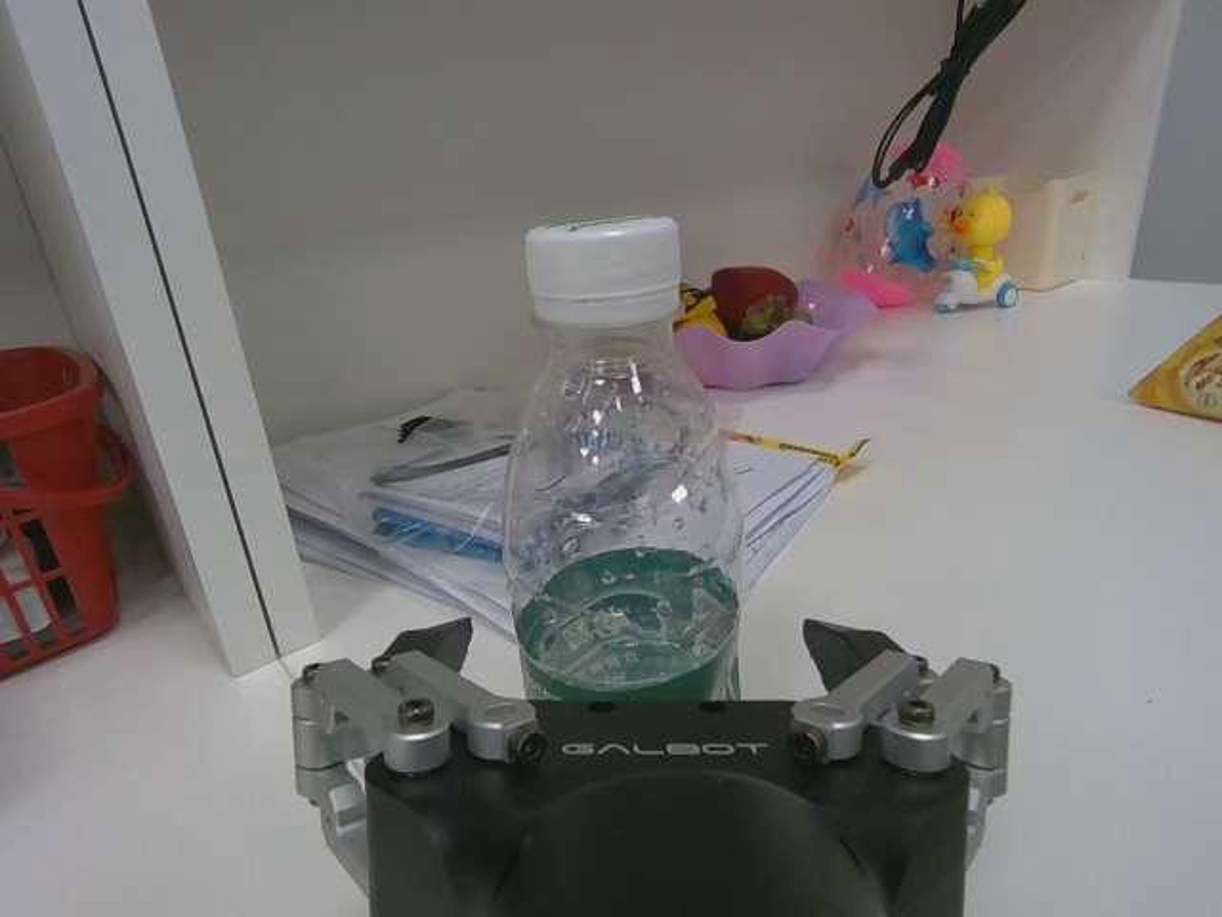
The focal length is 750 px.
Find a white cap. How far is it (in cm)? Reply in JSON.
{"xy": [596, 272], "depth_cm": 14.5}
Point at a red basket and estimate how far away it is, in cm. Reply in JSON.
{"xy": [58, 574], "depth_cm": 32.3}
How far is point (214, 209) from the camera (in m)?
0.473
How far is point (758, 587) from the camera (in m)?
0.348
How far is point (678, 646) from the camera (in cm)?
17.2
